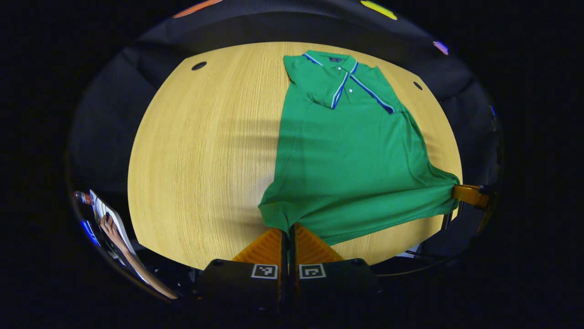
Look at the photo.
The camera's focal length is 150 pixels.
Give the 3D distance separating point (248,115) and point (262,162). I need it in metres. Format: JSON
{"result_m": 0.105}
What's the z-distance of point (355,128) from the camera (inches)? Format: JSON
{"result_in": 9.9}
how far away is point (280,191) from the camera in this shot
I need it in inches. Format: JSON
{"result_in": 8.6}
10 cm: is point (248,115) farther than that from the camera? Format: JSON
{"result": true}
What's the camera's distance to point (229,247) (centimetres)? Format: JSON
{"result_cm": 19.6}
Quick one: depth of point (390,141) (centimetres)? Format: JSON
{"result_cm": 24.9}
